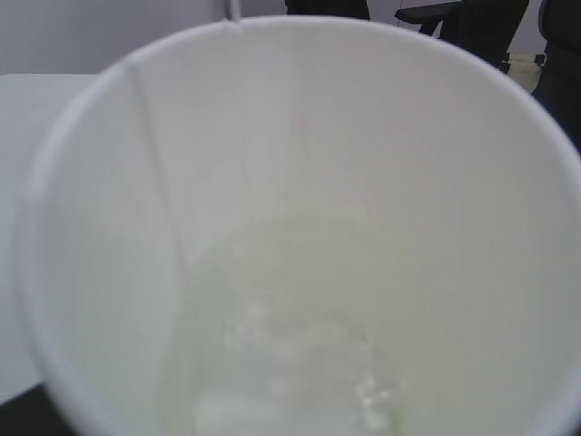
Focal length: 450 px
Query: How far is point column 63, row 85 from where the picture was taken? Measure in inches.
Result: I'd say 25.1 in.
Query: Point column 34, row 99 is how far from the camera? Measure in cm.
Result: Roughly 60.8 cm.
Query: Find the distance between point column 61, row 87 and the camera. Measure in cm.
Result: Approximately 63.4 cm.
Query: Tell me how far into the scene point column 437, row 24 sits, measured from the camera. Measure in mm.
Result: About 1030 mm from the camera.
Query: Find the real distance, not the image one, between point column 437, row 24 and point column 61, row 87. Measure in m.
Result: 0.806 m
